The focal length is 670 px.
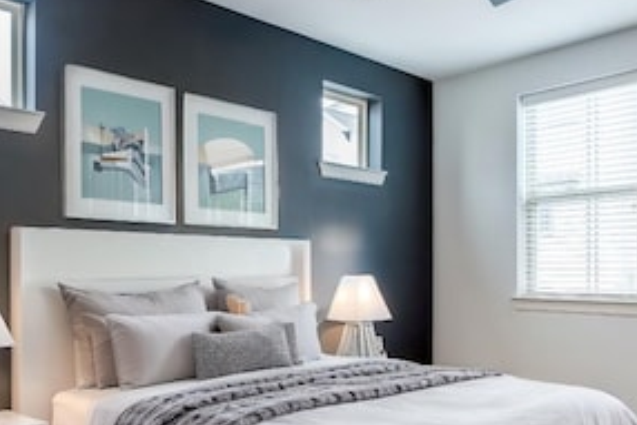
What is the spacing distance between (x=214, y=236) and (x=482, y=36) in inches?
82.4

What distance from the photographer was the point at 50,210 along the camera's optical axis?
3289 millimetres

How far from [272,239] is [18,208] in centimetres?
144

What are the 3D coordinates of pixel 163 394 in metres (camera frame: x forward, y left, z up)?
(2.48, 0.57, -0.68)

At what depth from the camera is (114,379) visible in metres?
2.96

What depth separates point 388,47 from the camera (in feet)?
15.1

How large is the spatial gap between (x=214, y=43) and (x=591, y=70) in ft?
7.66

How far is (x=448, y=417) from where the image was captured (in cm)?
223

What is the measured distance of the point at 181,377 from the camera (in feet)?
9.76

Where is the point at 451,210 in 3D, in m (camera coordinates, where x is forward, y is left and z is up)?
(5.11, -1.02, 0.01)

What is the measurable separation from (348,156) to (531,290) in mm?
1593

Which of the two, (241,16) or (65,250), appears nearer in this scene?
(65,250)

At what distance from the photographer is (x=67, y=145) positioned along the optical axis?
3.34 meters

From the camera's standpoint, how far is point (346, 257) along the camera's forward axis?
15.1 feet

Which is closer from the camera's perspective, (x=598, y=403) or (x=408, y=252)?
(x=598, y=403)

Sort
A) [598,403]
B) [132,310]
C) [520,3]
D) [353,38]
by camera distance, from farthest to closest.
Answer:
[353,38]
[520,3]
[132,310]
[598,403]

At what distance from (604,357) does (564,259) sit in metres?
0.71

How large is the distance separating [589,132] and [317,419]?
3026 millimetres

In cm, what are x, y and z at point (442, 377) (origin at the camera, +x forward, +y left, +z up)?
(285, -54, -72)

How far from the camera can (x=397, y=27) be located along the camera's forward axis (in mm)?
4211

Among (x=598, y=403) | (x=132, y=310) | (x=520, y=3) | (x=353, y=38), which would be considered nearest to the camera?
(x=598, y=403)

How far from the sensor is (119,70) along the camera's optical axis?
357cm
